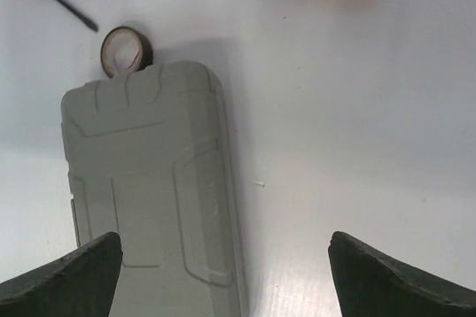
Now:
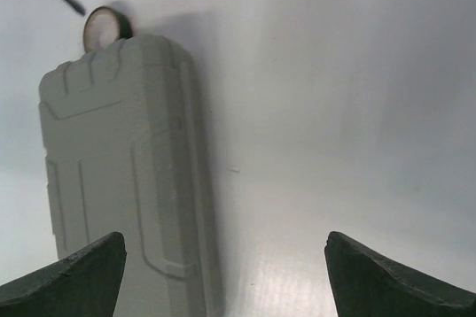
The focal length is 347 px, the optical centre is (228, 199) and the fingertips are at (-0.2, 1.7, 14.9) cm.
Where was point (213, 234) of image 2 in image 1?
[241, 242]
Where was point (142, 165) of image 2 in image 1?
[184, 182]
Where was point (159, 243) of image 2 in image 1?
[203, 253]
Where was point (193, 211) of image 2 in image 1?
[229, 223]
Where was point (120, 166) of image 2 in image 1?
[159, 183]
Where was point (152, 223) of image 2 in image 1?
[194, 236]
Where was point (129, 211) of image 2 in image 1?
[169, 225]
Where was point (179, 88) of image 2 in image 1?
[216, 111]
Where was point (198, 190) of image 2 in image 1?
[232, 204]
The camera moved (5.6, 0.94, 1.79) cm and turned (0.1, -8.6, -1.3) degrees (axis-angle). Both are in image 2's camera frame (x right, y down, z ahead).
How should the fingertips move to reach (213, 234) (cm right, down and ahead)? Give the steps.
Same point in image 1: (241, 242)
Lens distortion: small
Corrected for the turn = (241, 242) rotated by (-0.1, 8.6, 1.3) degrees = (293, 244)
Disparity in x = 293 - 213 = 80 px
Pixels from centre = 293 - 228 = 65 px
Depth = (focal length * move right - pixels from centre * move ahead) / disparity = (347 * 5.6 - 65 * 1.79) / 80 = (1943.2 - 116.35) / 80 = 1826.85 / 80 = 22.8 cm
Right of the camera = (x - centre x) * depth / focal length = (213 - 228) * 22.8 / 347 = -1.0 cm
Down from the camera = (y - centre y) * depth / focal length = (234 - 199) * 22.8 / 347 = 2.3 cm
Offset = (right, down, depth) - fingertips = (-1.0, 2.3, 22.8) - (-0.2, 1.7, 14.9) = (-0.8, 0.6, 7.9) cm
Between the fingers? no
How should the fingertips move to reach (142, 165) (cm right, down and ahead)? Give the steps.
Same point in image 1: (184, 182)
Lens distortion: small
Corrected for the turn = (184, 182) rotated by (-0.1, 8.6, 1.3) degrees = (237, 182)
Disparity in x = 237 - 142 = 95 px
Pixels from centre = 237 - 228 = 9 px
Depth = (focal length * move right - pixels from centre * move ahead) / disparity = (347 * 5.6 - 9 * 1.79) / 95 = (1943.2 - 16.11) / 95 = 1927.09 / 95 = 20.3 cm
Right of the camera = (x - centre x) * depth / focal length = (142 - 228) * 20.3 / 347 = -5.0 cm
Down from the camera = (y - centre y) * depth / focal length = (165 - 199) * 20.3 / 347 = -2.0 cm
Offset = (right, down, depth) - fingertips = (-5.0, -2.0, 20.3) - (-0.2, 1.7, 14.9) = (-4.8, -3.7, 5.4) cm
Between the fingers? no
